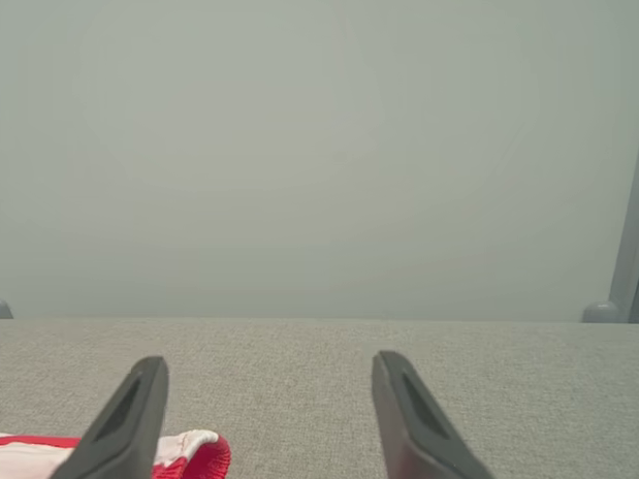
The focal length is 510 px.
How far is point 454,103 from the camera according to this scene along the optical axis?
0.625 metres

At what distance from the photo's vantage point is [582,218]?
64.4 cm

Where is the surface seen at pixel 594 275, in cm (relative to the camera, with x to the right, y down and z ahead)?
(33.6, 4.7, 66.3)

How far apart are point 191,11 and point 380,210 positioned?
326 millimetres

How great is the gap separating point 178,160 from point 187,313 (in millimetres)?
232

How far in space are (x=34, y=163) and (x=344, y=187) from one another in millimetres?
452

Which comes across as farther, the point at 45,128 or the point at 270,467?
the point at 45,128

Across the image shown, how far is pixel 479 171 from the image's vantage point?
64.3 centimetres

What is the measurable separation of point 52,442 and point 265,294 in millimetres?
491

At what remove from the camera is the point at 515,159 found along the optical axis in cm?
63.3

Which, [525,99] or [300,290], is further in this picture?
[300,290]

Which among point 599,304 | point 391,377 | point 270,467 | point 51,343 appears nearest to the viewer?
point 391,377

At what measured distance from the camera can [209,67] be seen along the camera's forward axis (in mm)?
649

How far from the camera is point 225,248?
0.726m

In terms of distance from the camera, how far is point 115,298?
0.788 meters

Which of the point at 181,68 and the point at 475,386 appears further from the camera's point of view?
the point at 181,68

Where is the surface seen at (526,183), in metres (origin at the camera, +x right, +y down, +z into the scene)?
(0.240, -0.062, 0.641)

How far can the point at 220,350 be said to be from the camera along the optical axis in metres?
0.379

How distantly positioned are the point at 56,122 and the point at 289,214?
348 millimetres

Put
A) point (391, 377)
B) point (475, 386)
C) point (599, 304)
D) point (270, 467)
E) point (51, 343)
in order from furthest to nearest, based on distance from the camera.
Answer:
point (599, 304) > point (51, 343) > point (475, 386) > point (270, 467) > point (391, 377)

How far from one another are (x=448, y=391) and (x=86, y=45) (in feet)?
2.018

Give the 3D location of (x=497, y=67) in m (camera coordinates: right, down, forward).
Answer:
(0.188, -0.181, 0.607)

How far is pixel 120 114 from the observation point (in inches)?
26.97
